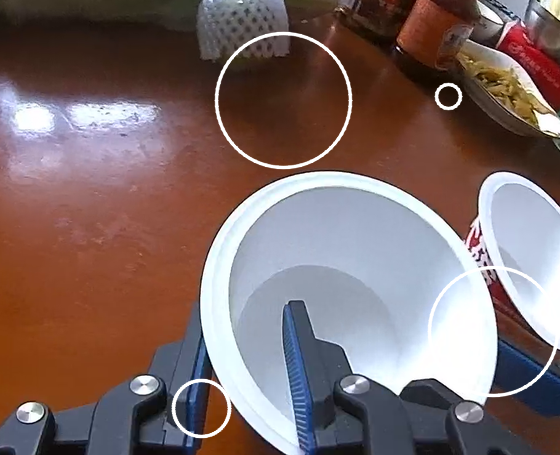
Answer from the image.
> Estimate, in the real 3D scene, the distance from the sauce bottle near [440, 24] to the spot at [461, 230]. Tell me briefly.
185 millimeters or so.
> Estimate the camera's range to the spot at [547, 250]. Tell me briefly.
201 millimeters or so.
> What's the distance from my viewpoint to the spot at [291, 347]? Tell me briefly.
Roughly 101 millimeters.
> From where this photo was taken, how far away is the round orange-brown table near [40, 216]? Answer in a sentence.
That's 153 millimeters.
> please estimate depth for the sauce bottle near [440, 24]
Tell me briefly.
About 276 millimeters from the camera.
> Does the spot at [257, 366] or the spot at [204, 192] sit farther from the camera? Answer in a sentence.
That would be the spot at [204, 192].
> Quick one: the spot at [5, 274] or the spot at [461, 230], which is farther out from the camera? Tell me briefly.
the spot at [461, 230]
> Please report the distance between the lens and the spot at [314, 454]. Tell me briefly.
Maybe 69 millimeters.
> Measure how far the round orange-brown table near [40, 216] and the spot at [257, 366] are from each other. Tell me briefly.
Straight line: 121 millimeters.
